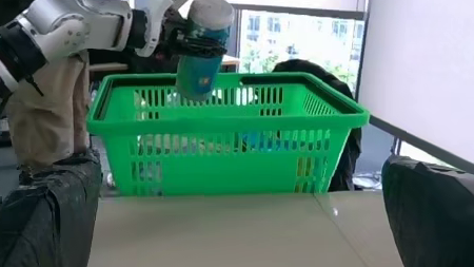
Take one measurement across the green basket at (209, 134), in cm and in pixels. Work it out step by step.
True size ≈ 35.4 cm
Edge pixels: (99, 136), (349, 132)
Size in the image = √((349 − 99)² + (136 − 132)²) = 250 px
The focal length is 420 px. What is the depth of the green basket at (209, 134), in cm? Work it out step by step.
Depth = focal length × true size / size in the image = 420 × 35.4 / 250 = 59.5 cm
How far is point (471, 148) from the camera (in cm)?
89.7
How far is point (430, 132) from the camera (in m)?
1.004
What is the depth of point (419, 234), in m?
0.083
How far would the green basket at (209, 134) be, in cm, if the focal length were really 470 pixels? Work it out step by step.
Depth = focal length × true size / size in the image = 470 × 35.4 / 250 = 66.6 cm
